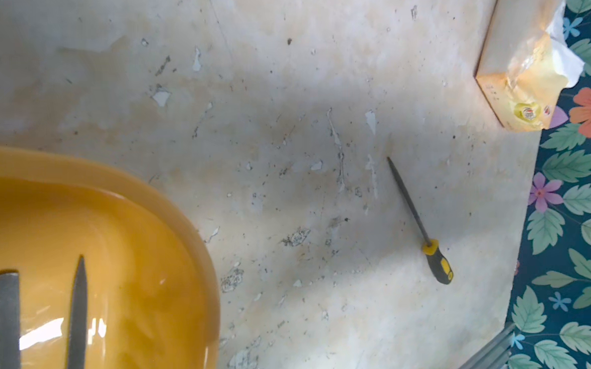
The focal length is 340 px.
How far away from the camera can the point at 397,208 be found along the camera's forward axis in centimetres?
30.7

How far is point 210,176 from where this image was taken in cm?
17.7

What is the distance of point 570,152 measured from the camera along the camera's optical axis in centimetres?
58.2

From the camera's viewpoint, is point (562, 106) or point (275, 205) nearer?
point (275, 205)

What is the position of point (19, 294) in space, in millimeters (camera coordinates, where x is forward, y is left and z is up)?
(124, 109, -41)

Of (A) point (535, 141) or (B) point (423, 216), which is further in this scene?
(A) point (535, 141)

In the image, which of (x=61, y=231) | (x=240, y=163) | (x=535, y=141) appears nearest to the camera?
(x=61, y=231)

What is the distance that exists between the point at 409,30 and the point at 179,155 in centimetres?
21.4

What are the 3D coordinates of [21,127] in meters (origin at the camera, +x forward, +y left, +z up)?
(0.121, 0.103, 0.020)

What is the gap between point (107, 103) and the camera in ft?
0.458

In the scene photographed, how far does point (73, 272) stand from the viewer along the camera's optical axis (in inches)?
5.35

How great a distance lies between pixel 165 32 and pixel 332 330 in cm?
22.4

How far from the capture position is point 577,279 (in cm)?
57.8

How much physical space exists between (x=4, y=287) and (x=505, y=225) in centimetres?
58.2

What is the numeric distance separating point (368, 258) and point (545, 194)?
489mm

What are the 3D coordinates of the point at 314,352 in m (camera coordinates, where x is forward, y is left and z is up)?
(0.254, -0.014, -0.120)

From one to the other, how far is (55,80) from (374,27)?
20.6cm

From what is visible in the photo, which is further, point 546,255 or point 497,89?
point 546,255

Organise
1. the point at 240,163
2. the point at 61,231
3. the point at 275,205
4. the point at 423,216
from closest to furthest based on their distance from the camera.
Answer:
the point at 61,231 < the point at 240,163 < the point at 275,205 < the point at 423,216

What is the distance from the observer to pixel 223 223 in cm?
18.5

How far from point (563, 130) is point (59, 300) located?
0.717 m

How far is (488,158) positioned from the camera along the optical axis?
43.0cm

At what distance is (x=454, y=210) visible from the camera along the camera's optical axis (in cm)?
38.8
